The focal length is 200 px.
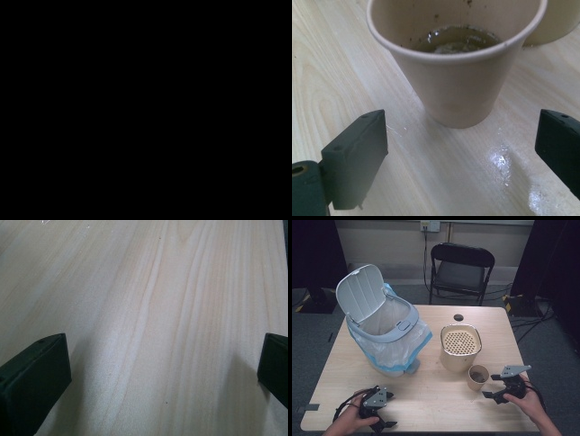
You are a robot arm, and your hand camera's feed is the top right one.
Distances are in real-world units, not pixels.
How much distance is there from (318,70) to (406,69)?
14.8 cm

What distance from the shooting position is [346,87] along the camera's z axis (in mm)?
174

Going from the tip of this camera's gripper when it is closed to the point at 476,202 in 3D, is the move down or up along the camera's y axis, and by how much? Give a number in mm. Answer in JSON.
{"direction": "down", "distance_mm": 51}

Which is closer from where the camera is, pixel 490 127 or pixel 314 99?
pixel 490 127

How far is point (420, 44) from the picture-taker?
130 millimetres

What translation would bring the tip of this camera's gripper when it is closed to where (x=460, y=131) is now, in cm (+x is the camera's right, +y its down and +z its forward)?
(0.4, 1.1, 2.8)

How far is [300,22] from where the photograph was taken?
9.11 inches

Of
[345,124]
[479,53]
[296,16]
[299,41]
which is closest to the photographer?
[479,53]

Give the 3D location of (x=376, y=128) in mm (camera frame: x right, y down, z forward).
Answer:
(-26, 9, 86)

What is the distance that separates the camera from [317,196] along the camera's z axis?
2.01 inches

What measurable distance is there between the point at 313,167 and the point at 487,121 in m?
0.110

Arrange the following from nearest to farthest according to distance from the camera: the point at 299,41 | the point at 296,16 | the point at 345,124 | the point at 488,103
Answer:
the point at 488,103 → the point at 345,124 → the point at 299,41 → the point at 296,16

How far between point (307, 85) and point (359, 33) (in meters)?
0.072

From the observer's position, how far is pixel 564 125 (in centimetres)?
7.5

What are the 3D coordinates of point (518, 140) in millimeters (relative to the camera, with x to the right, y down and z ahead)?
(56, 22, 131)

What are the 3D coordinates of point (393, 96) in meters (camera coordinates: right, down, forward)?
(-0.035, -0.009, 0.162)

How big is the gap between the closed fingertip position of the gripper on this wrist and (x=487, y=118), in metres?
0.039

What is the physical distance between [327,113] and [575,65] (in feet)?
0.674

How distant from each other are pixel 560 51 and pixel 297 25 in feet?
0.906

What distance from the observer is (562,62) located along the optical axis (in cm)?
15.6

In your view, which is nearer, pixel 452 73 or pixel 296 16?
pixel 452 73

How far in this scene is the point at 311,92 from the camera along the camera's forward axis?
0.177 metres

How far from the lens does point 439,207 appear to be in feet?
0.389

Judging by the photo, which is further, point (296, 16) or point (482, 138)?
point (296, 16)

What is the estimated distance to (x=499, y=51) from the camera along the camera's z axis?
6.5 cm

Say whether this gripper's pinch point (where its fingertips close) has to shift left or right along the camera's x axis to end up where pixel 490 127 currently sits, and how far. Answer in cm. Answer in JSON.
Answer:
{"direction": "right", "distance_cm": 2.6}
